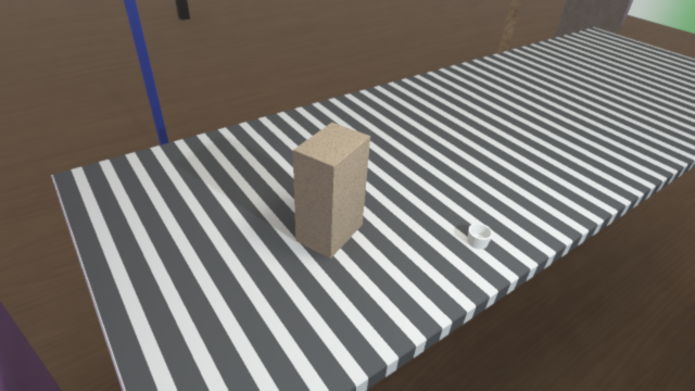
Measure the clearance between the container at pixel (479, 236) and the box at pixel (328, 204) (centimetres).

17.0

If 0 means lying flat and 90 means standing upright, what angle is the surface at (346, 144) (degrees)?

0

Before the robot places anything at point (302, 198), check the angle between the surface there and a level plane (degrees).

90

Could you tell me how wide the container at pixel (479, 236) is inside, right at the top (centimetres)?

3.3

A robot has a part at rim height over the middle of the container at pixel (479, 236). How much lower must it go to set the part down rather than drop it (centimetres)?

2.0

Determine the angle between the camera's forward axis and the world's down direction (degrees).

52

